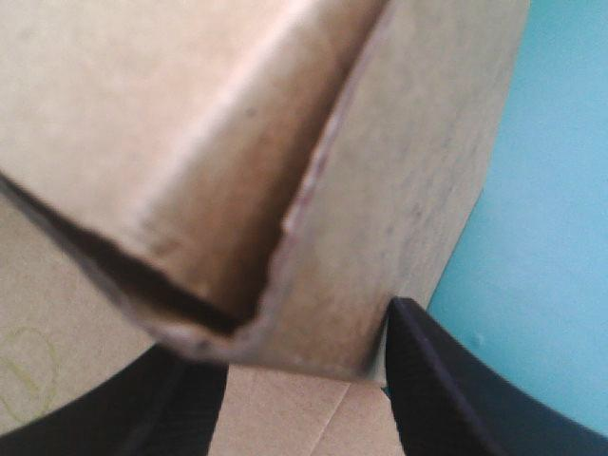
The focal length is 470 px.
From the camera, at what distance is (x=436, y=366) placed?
8.6 centimetres

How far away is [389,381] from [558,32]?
0.658 ft

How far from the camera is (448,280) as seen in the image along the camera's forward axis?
0.717 feet

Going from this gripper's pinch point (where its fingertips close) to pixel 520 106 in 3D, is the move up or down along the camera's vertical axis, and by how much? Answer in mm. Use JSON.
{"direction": "up", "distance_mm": 80}

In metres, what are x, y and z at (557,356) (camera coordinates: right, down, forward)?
(0.106, 0.063, 0.199)

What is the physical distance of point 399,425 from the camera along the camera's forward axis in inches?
4.28

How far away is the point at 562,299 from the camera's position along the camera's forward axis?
8.00 inches

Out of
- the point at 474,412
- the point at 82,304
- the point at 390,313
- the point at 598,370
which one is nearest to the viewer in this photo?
the point at 474,412

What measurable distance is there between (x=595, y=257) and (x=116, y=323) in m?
0.243

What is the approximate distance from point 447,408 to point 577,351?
6.00 inches

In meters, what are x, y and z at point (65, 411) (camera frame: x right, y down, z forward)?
(-0.035, 0.030, 0.069)

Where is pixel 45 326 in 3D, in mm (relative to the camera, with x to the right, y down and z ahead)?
(-153, 71, 281)

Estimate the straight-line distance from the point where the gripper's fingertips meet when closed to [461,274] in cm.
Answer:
11.9

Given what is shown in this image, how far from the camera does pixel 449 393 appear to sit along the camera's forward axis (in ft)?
0.254

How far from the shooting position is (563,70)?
0.226m

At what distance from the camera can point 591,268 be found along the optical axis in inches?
7.99

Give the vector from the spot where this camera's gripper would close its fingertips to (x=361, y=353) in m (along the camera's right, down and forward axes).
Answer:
(0.012, 0.002, -0.013)

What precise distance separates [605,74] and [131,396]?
240 millimetres

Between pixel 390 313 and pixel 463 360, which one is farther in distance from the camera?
pixel 390 313

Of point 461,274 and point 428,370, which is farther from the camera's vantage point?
point 461,274

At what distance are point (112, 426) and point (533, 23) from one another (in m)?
0.253

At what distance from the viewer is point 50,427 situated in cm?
6.5

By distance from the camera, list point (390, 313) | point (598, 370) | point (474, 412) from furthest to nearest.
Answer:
point (598, 370) > point (390, 313) > point (474, 412)

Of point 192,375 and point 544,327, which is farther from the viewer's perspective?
point 544,327

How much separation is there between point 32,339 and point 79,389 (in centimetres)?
4.6

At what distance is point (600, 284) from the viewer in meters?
0.200

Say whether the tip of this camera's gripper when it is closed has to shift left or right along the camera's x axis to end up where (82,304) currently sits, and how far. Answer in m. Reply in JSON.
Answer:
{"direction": "left", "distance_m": 0.130}
